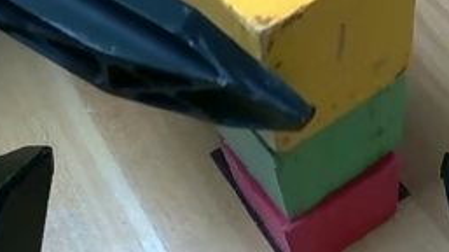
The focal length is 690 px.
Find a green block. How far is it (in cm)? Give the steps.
Pixel: (297, 175)
Endpoints: (252, 174), (402, 131)
Size in the image = sqrt((402 - 252)**2 + (174 - 131)**2) = 156 px
True size ~ 4.4 cm
Distance = focal length * true size / size in the image = 690 * 4.4 / 156 = 19.5 cm
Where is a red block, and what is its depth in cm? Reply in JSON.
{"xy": [310, 237], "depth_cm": 20.8}
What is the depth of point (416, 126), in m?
0.245
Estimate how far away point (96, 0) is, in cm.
14.1
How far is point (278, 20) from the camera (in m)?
0.135
